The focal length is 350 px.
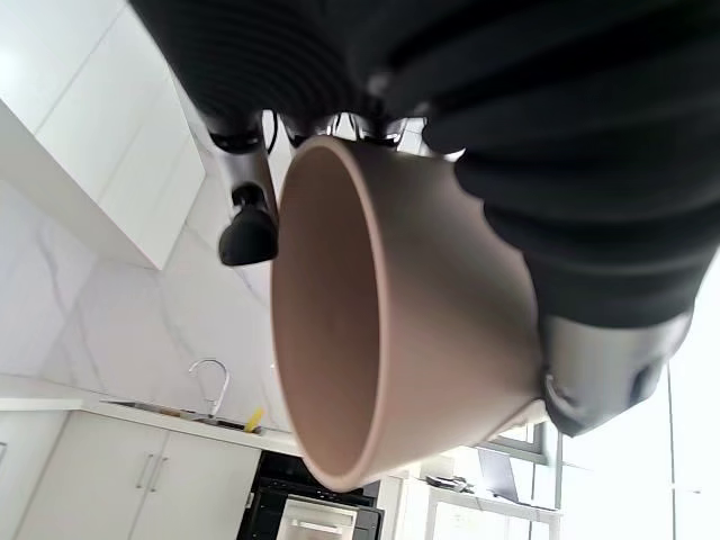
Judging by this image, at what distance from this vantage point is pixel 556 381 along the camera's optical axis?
85mm

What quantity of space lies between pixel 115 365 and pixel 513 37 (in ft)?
6.47

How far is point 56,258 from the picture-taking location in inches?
58.09

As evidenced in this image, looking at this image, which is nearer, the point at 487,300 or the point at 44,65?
the point at 487,300

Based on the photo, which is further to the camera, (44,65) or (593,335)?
(44,65)

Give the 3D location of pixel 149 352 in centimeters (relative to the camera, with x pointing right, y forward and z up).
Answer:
(-100.7, 164.5, -28.2)

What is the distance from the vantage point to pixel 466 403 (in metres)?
0.09

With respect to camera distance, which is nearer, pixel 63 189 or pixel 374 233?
pixel 374 233

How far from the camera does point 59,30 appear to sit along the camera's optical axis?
0.89 metres

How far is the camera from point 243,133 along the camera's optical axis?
0.338ft

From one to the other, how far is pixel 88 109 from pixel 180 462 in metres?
1.36

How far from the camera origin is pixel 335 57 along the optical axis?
0.06 m

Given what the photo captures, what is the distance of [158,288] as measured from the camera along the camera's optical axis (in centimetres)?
173.5

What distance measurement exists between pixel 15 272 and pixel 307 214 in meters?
1.74

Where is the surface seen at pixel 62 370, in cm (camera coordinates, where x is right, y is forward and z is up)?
(-133.0, 154.6, -34.4)

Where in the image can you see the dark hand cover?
[561, 169]

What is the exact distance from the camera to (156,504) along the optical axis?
4.674 feet

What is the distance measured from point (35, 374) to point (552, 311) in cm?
210.7
